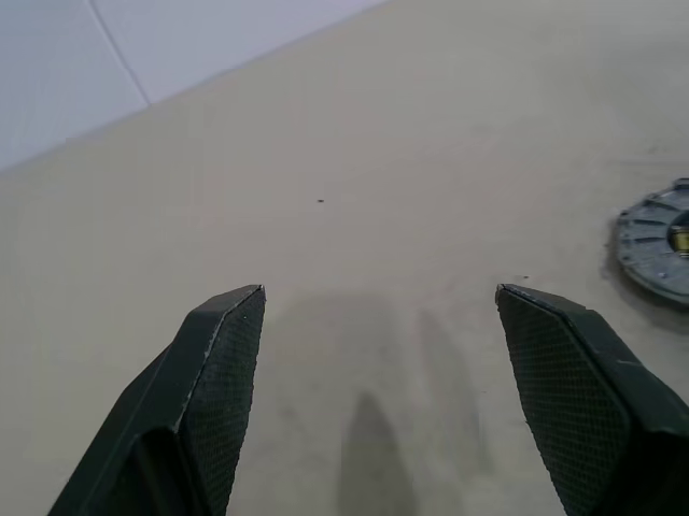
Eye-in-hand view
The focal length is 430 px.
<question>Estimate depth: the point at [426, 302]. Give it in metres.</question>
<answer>0.20 metres</answer>
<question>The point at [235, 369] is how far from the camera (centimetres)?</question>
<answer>8 centimetres</answer>
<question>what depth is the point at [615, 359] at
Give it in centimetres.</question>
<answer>7 centimetres</answer>
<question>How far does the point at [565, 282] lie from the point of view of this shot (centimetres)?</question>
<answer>19 centimetres</answer>
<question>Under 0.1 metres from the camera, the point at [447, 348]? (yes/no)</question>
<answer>no</answer>
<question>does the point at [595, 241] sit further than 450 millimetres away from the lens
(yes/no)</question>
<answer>no</answer>
